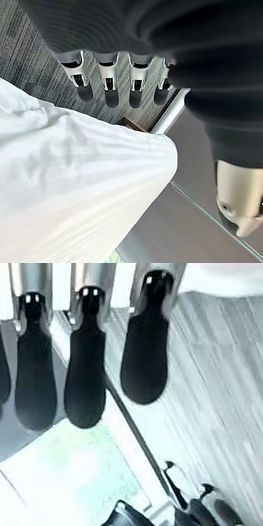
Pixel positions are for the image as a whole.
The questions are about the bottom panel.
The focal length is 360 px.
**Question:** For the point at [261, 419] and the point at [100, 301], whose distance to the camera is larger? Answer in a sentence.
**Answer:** The point at [261, 419] is deeper.

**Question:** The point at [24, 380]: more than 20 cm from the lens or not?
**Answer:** No.

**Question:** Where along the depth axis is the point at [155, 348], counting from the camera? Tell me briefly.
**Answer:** 13.1 cm or so.

